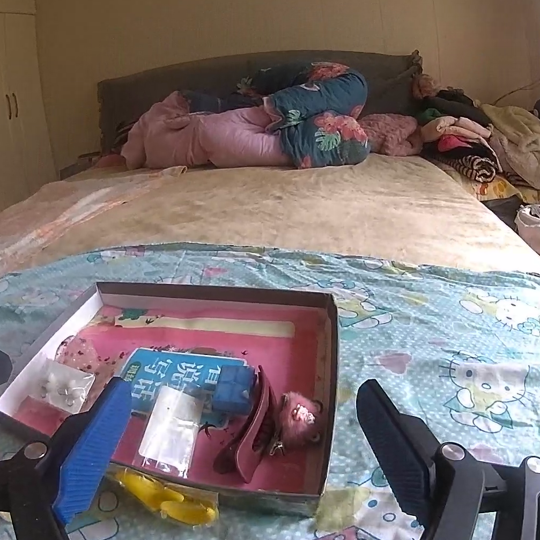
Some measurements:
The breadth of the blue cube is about three centimetres.
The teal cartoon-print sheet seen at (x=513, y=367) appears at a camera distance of twenty-five centimetres.
